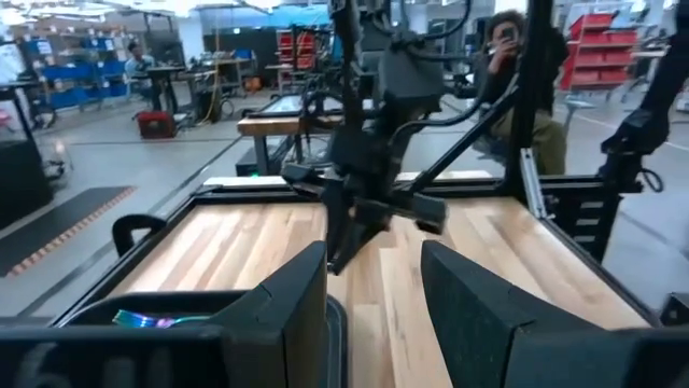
The surface at (x=252, y=40) appears at a camera distance of 542.3 centimeters.
In camera coordinates, the surface at (x=592, y=238) has a depth of 82.0 centimeters.
From the viewpoint of this photo, the surface at (x=187, y=272) is 56.3 centimeters away.
Checking the surface at (x=143, y=293) against the surface at (x=60, y=273), the one with less depth is the surface at (x=143, y=293).
The depth of the surface at (x=654, y=317) is 42.6 centimeters.
